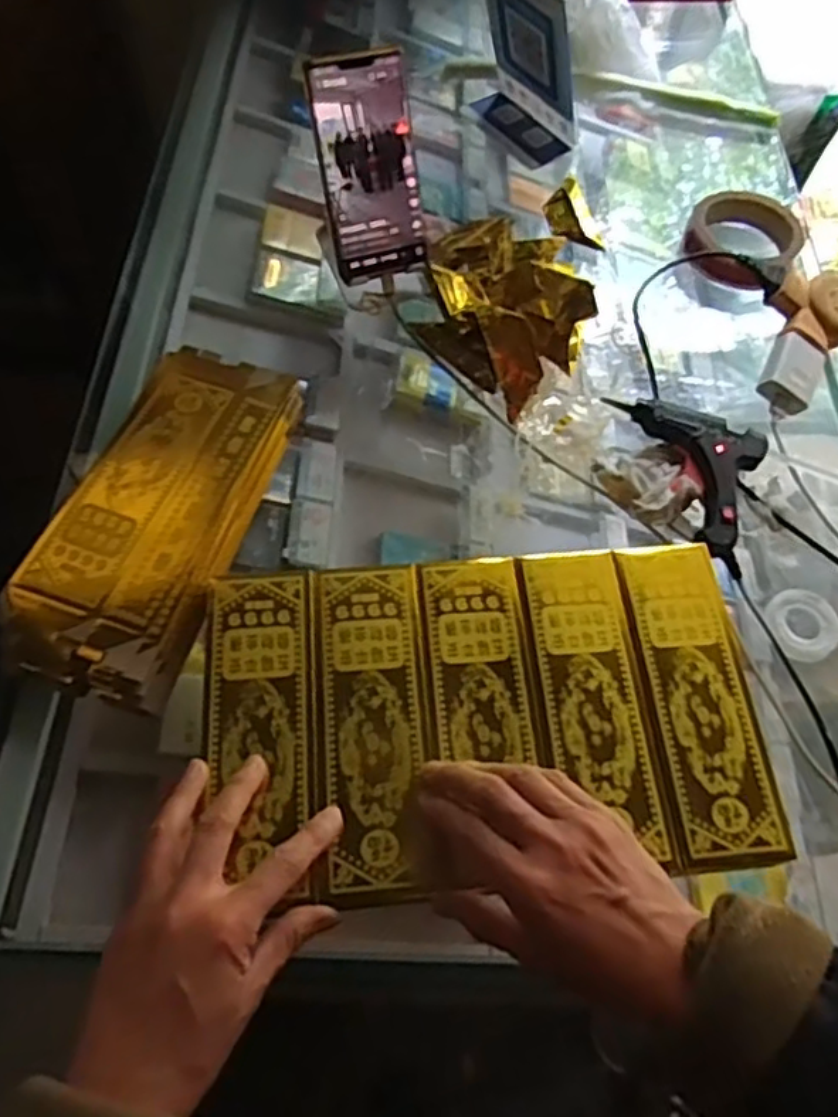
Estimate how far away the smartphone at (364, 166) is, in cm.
64.9
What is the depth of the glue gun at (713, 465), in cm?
61.5
